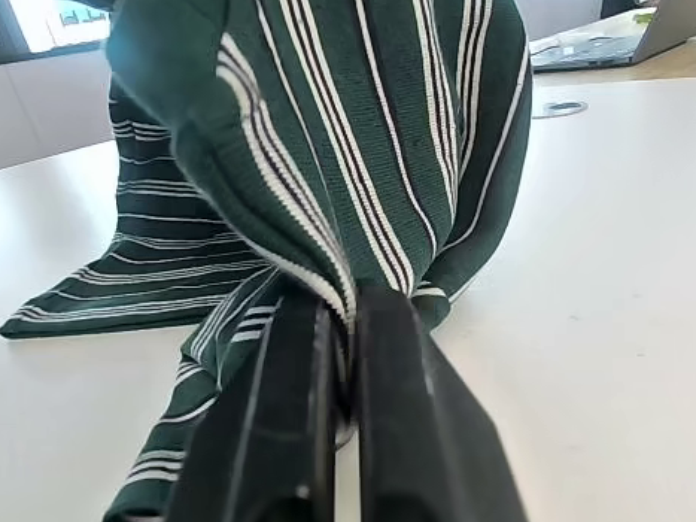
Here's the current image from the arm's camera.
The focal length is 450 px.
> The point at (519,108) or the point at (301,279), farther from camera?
The point at (519,108).
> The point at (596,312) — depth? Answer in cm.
16.4 cm.
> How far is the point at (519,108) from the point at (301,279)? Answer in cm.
11.1 cm.
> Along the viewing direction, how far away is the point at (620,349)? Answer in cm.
14.6 cm.
